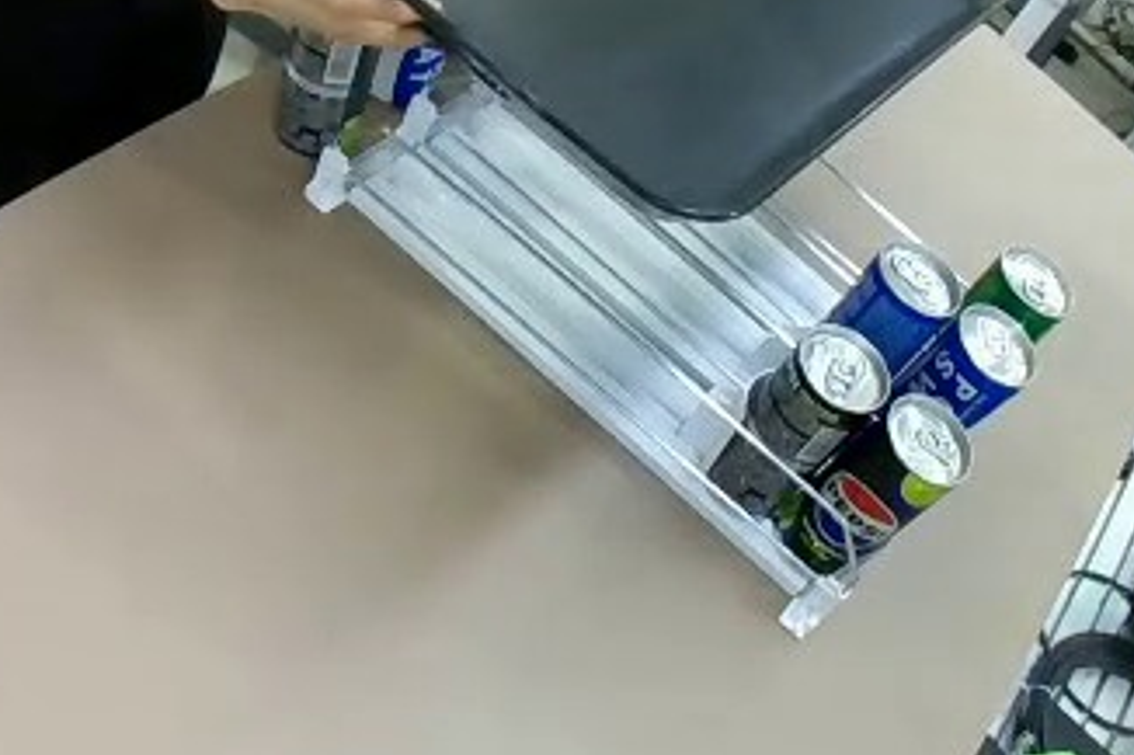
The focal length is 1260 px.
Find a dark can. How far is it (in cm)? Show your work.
Position in the image: (826, 391)
Opposite edges: (760, 380), (828, 449)
Size in pixels = sqrt((828 - 760)^2 + (449 - 380)^2) = 97 px
Physical size: about 5.0 cm
Depth = focal length * physical size / size in pixels = 1260 * 5.0 / 97 = 64.9 cm
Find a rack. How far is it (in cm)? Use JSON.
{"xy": [648, 314], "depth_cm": 74.8}
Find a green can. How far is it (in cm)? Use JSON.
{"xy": [1027, 287], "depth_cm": 67.7}
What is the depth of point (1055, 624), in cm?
95.2
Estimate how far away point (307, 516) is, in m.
0.609
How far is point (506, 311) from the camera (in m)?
0.711
